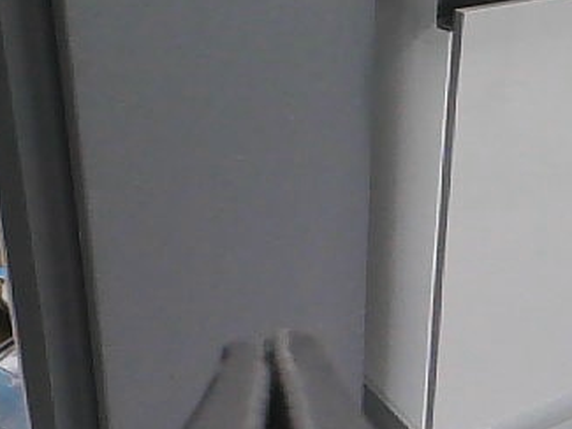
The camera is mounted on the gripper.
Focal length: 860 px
| estimated depth of the spot at pixel (287,32) | 2.7ft |
| the spot at pixel (395,292) camera distance | 4.3ft |
| proximity winner the spot at pixel (562,239) vs the spot at pixel (238,213) | The spot at pixel (238,213) |
| Euclidean distance the spot at pixel (287,32) to the spot at pixel (523,303) | 2.2ft |
| the spot at pixel (403,173) z-depth | 3.9ft |
| the spot at pixel (463,298) z-depth | 4.0ft |
| the spot at pixel (562,239) distance from the spot at pixel (403,173) | 0.9ft |
